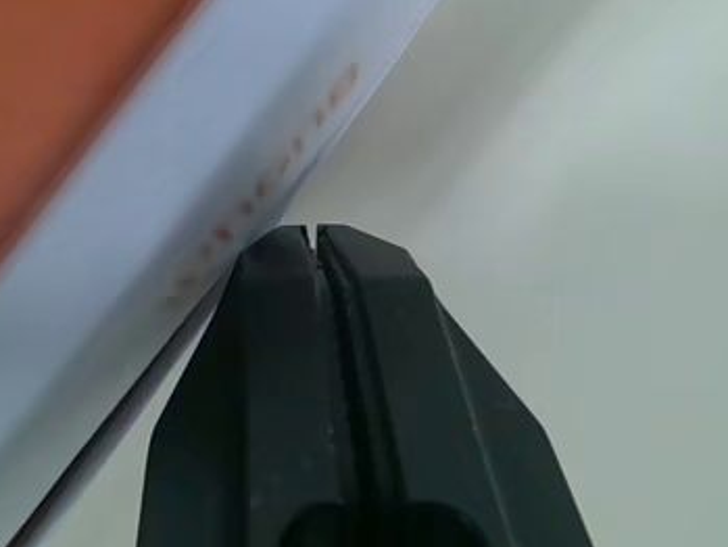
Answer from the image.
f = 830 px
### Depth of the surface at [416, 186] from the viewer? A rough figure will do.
Around 0.13 meters

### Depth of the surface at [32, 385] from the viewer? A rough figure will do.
Around 0.06 meters

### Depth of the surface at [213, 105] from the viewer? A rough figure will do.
Around 0.06 meters

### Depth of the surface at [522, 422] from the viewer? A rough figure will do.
Around 0.07 meters

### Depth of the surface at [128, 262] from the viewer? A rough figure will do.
Around 0.07 meters

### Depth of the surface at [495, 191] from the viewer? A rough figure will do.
Around 0.13 meters

